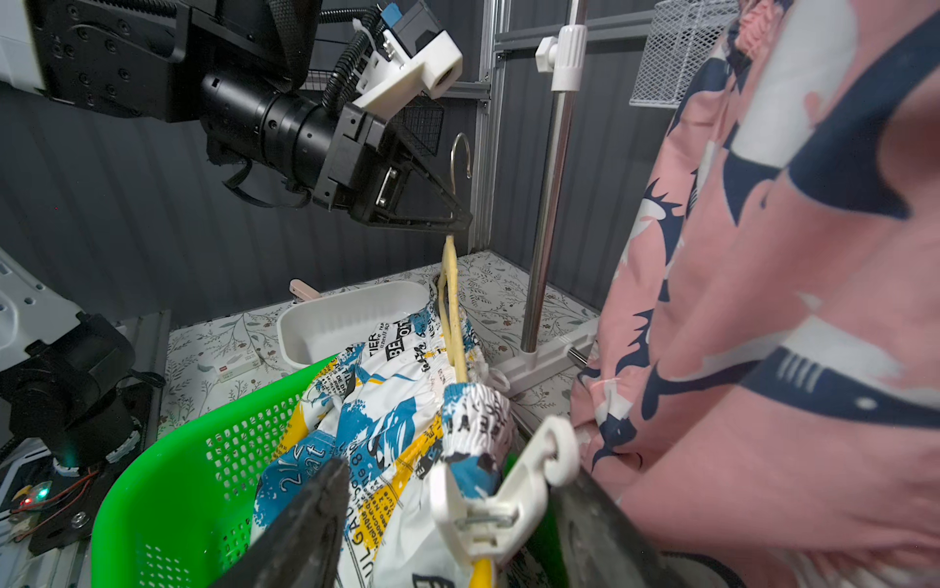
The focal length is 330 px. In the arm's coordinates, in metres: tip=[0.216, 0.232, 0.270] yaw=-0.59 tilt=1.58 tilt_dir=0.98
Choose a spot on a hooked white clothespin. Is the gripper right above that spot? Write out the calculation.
Hooked white clothespin: pixel (484, 527)
Spot straight below the gripper: (457, 476)
Error right in the image ≈ 0.009 m
Error up in the image ≈ -0.006 m
Image right, in the arm's axes = (cos(yaw), sin(yaw)) = (cos(-0.59), sin(-0.59)) = (0.831, -0.556)
Image up, in the arm's axes = (-sin(yaw), cos(yaw)) = (0.556, 0.831)
Move = error right × image right + error up × image up = 0.009 × (0.831, -0.556) + (-0.006) × (0.556, 0.831) = (0.004, -0.010) m
Goal = tip + move = (0.216, 0.232) + (0.004, -0.010) = (0.220, 0.222) m
Distance to move = √(0.004² + (-0.010)²) = 0.011 m
Lined up (within 0.02 m)? 0.011 < 0.02, so yes
